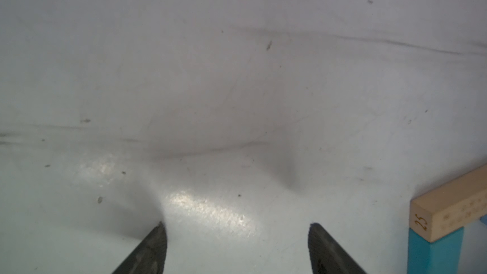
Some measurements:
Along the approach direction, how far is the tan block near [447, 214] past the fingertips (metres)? 0.024
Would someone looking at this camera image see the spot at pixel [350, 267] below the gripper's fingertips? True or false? True.
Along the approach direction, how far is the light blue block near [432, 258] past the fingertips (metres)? 0.018
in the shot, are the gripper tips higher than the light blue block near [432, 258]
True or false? True.
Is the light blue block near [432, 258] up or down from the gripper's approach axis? down
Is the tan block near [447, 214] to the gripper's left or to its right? right
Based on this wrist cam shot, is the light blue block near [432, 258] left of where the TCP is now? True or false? False.
